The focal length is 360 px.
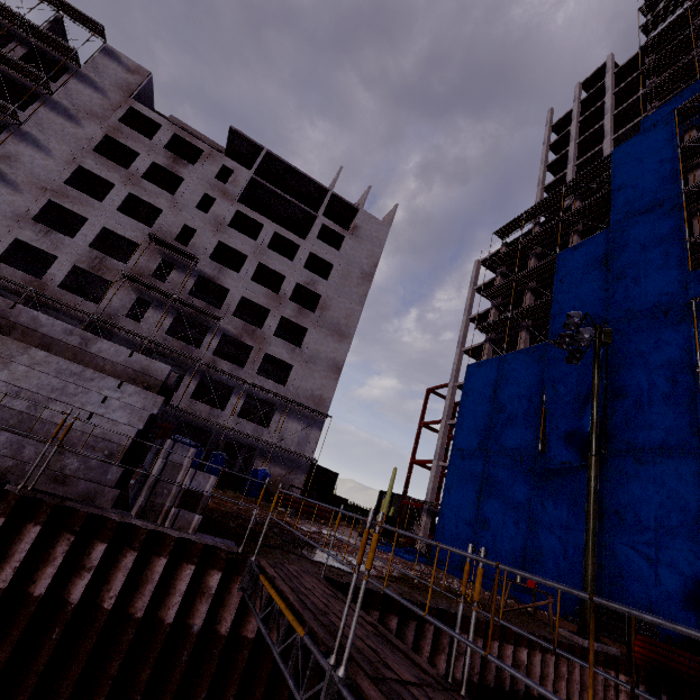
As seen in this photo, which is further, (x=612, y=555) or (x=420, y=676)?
(x=612, y=555)

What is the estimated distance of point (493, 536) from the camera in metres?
22.4

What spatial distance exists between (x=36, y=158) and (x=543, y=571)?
1773 inches

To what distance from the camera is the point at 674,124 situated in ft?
79.5

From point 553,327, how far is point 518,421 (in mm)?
7196

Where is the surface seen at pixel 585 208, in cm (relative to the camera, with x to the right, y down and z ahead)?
(1879, -1128, 2887)

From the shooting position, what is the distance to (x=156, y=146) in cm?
3285

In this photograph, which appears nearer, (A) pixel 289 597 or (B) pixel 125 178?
(A) pixel 289 597

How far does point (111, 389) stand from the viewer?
716 cm

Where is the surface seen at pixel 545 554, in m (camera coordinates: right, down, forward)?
(10.43, 10.92, 19.24)

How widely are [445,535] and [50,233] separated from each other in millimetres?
37336

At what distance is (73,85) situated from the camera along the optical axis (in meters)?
31.0

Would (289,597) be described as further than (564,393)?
No

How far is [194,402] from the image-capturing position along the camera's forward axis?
1133 inches

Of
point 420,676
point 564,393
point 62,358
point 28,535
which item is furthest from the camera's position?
point 564,393

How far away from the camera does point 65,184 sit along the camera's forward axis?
28.8 m

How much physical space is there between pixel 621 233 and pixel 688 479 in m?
16.2

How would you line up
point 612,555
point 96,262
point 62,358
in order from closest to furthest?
point 62,358, point 612,555, point 96,262

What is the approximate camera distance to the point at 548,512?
20.1 metres

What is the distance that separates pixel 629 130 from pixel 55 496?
51.7m

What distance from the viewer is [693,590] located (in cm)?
1388

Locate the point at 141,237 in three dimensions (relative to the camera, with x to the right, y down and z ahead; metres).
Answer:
(-17.68, -9.50, 30.29)

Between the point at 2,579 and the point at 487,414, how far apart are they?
2721 centimetres
